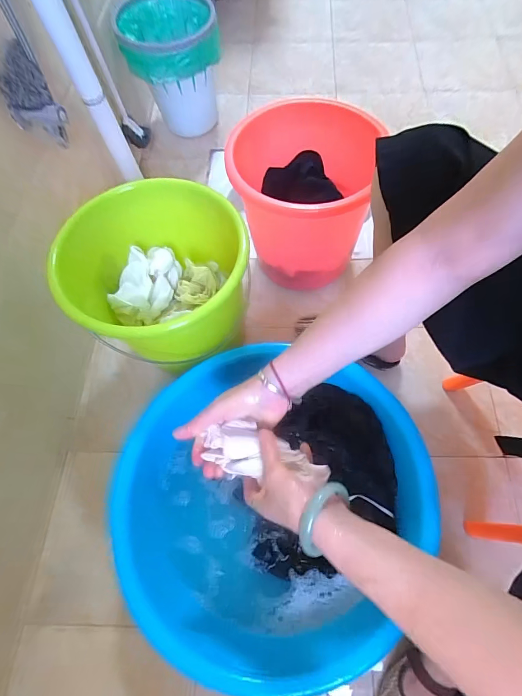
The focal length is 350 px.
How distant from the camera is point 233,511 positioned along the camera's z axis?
606mm

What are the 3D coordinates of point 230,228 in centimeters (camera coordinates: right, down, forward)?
(-5.9, -24.7, 73.3)

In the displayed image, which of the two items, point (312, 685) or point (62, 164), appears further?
point (62, 164)

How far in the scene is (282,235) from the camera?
667mm

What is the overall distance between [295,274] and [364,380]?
0.319 m

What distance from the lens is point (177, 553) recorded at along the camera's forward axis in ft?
1.934

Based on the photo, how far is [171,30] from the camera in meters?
0.987

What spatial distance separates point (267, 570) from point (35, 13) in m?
1.027

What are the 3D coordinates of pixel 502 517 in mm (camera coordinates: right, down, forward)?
(468, 328, 623)

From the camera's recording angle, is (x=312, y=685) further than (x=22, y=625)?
No

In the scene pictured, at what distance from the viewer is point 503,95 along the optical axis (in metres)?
1.144

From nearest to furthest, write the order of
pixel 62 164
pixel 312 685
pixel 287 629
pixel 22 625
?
pixel 312 685
pixel 287 629
pixel 22 625
pixel 62 164

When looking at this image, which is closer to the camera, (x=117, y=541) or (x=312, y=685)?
(x=312, y=685)

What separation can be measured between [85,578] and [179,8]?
4.536 feet

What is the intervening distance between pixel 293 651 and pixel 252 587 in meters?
0.107

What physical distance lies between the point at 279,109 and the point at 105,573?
3.228 ft

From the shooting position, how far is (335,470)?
0.571 meters

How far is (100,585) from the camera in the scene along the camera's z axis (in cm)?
67.8

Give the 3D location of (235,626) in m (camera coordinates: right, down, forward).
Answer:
(-0.036, 0.423, 0.520)

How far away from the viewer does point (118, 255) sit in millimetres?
728

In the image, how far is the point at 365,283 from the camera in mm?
329

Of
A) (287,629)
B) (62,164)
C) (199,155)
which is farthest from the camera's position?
(199,155)

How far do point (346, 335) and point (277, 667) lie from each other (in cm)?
46.0
